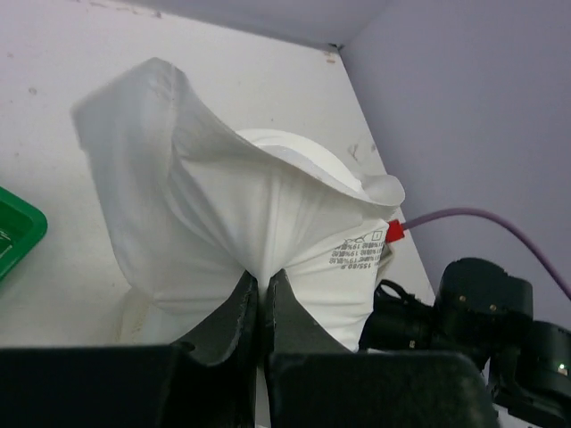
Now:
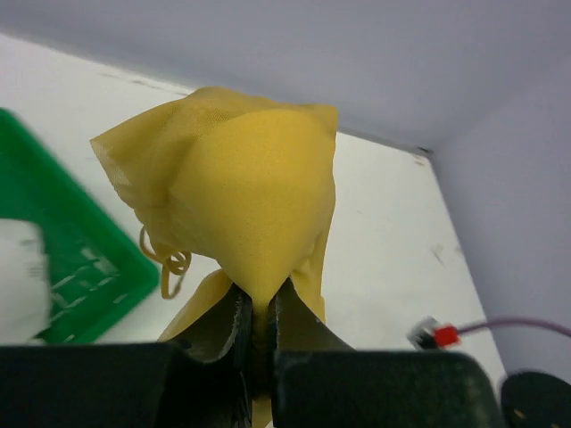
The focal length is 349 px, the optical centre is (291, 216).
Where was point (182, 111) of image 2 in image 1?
moved
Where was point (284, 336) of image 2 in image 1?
on the gripper
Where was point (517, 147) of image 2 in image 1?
[424, 35]
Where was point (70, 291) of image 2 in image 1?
out of view
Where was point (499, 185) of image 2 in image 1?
[408, 78]
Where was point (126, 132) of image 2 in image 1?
moved
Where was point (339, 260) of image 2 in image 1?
hidden
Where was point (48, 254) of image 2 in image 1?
out of view
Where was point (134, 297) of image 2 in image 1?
[18, 249]
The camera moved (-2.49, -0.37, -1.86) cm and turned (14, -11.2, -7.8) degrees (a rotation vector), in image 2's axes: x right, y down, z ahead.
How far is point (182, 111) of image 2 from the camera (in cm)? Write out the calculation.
Same point in image 1: it moved, so can't triangulate
Estimated depth ≈ 11.9 cm
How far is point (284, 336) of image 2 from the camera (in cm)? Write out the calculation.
Same point in image 1: it moves with the camera, so can't triangulate
Estimated depth ≈ 7.8 cm
